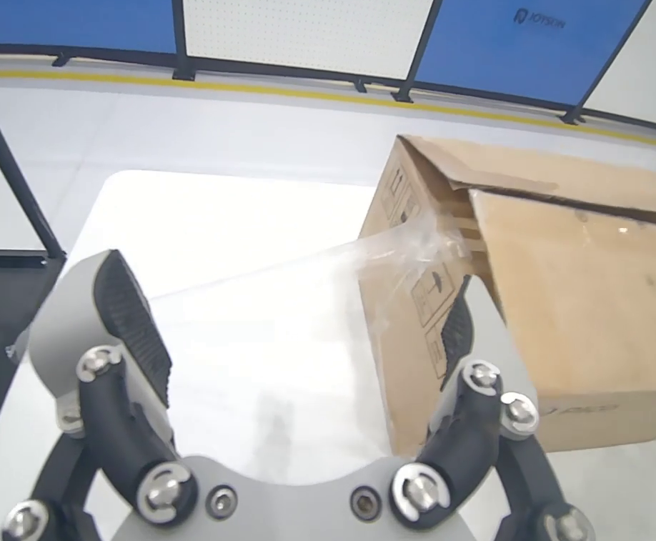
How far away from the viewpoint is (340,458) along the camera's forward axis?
28.4 cm

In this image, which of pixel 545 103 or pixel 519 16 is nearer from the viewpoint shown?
pixel 519 16

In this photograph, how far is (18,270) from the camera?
57.2cm

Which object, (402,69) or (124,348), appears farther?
(402,69)

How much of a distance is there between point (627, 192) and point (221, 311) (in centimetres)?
37.0

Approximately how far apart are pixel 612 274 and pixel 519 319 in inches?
3.44

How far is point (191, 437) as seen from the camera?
0.266m

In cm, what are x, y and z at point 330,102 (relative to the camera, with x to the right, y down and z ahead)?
(1.8, -108.3, 217.2)

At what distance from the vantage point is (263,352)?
328 mm

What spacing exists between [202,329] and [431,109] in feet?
8.289

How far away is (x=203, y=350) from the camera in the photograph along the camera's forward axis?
314mm

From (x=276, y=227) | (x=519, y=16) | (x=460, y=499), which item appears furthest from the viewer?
(x=519, y=16)

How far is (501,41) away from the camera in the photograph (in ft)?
7.234

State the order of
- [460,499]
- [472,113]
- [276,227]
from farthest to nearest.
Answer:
[472,113]
[276,227]
[460,499]

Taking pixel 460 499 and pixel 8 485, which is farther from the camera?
pixel 8 485

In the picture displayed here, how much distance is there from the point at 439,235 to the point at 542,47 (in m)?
2.834

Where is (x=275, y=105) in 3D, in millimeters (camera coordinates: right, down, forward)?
(-313, -999, 2008)

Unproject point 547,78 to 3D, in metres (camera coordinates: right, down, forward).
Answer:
(1.548, -1.360, 2.435)

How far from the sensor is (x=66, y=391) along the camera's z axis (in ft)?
0.249

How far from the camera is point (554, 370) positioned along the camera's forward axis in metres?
0.177

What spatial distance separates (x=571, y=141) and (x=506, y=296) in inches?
118.73

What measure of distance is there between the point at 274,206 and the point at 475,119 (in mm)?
2438

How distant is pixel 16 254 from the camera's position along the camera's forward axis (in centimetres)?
57.3
